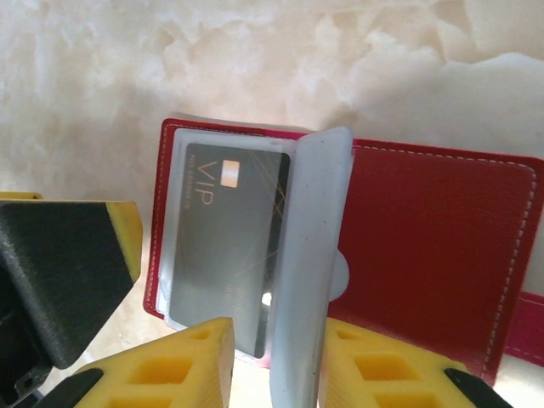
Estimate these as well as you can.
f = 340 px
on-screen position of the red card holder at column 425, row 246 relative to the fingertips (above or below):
above
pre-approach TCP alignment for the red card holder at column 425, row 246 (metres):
right by 0.05, then up by 0.01
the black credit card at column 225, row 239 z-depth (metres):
0.15
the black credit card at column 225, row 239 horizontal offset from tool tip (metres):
left by 0.02
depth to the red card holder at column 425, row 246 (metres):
0.11
